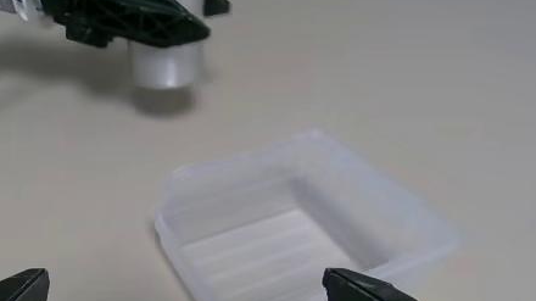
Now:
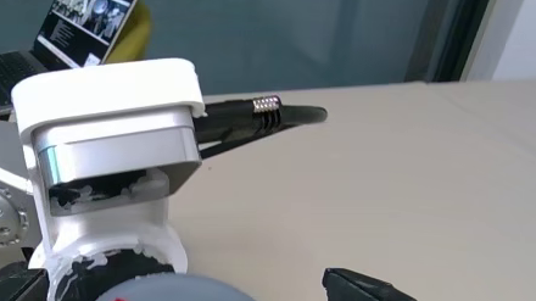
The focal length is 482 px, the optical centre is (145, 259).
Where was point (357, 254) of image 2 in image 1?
[234, 46]
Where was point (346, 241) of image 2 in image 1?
[223, 40]
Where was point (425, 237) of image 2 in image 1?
[285, 29]
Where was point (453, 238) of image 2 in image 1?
[306, 27]
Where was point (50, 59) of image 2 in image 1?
out of view
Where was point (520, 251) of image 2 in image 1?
[357, 27]
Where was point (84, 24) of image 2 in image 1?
out of view
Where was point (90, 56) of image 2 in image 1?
out of view
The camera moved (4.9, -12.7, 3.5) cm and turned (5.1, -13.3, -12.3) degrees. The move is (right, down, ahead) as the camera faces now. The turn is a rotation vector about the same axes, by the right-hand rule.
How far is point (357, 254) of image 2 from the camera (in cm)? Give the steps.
In image 1: (234, 46)
Lens distortion: small
Without the rotation = (234, 46) rotated by (-5.1, 13.3, 12.3) degrees = (394, 117)
Disparity in y = 117 − 254 = -137 px
Pixels from centre = 117 − 259 = -142 px
Depth = (focal length × move down − pixels from centre × move ahead) / disparity = (482 × (-12.7) − (-142) × 3.5) / (-137) = (-6121.4 − (-497)) / (-137) = -5624.4 / (-137) = 41.1 cm
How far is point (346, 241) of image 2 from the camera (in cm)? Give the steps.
In image 1: (223, 40)
Lens distortion: small
Without the rotation = (223, 40) rotated by (-5.1, 13.3, 12.3) degrees = (383, 109)
Disparity in y = 109 − 241 = -132 px
Pixels from centre = 109 − 259 = -150 px
Depth = (focal length × move down − pixels from centre × move ahead) / disparity = (482 × (-12.7) − (-150) × 3.5) / (-132) = (-6121.4 − (-525)) / (-132) = -5596.4 / (-132) = 42.4 cm
